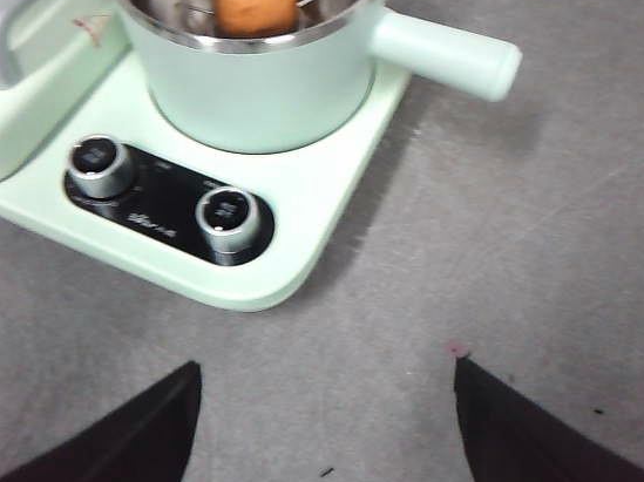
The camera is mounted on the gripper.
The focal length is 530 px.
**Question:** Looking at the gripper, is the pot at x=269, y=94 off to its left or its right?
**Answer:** left

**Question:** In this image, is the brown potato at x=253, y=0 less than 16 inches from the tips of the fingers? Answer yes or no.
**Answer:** yes

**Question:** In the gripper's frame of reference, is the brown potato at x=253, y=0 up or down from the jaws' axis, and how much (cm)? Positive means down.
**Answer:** -9.5

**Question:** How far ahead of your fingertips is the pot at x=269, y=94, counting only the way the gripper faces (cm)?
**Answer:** 19.5

